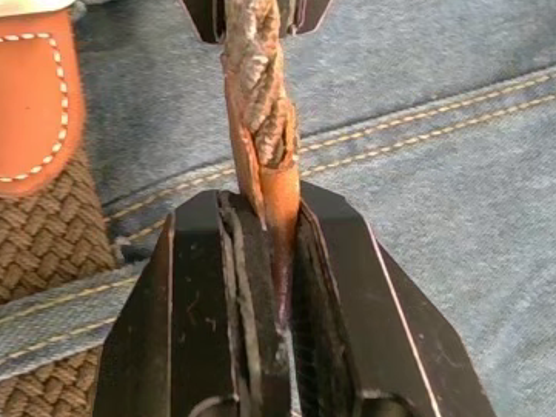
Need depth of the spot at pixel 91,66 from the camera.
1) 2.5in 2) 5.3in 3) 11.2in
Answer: 2
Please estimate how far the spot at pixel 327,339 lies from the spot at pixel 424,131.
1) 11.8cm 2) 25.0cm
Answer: 1
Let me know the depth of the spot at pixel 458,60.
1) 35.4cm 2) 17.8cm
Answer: 2
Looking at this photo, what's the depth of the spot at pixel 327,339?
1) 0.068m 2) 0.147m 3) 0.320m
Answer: 1
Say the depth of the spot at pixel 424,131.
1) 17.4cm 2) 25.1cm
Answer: 1
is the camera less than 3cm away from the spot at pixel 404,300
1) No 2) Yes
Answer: 1
